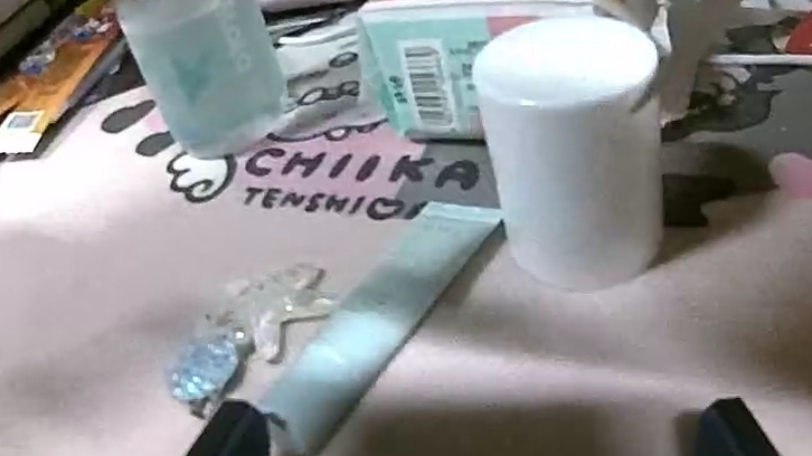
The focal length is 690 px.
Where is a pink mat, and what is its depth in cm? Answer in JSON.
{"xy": [598, 363], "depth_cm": 14.4}
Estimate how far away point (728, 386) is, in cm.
13.4
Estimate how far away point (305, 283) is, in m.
0.177
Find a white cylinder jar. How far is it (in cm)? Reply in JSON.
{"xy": [568, 151], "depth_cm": 13.5}
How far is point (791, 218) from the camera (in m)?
0.164
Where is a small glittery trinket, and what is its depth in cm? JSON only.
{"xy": [249, 328], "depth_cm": 16.6}
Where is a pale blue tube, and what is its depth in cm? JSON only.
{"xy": [374, 328], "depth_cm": 15.4}
